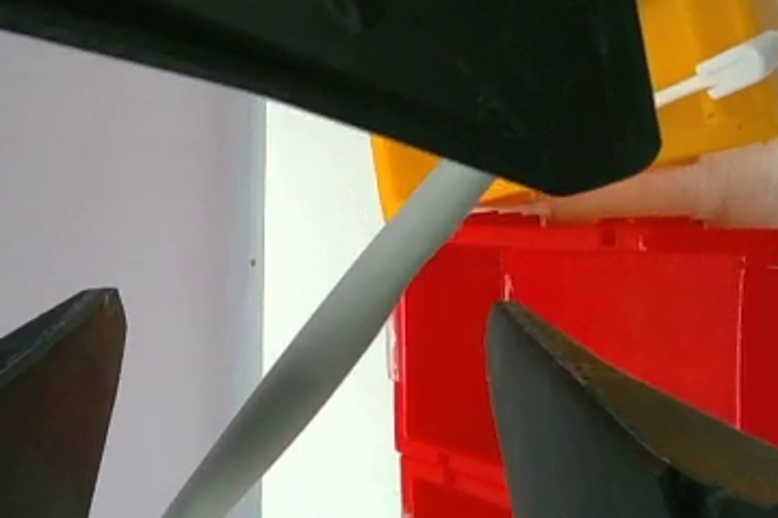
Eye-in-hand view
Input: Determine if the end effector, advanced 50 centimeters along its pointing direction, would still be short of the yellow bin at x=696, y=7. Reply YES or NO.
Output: NO
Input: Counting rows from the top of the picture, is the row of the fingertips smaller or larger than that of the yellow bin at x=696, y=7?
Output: larger
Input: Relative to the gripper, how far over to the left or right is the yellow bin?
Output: right 15.1 centimeters
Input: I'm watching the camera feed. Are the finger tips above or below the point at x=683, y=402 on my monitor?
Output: above
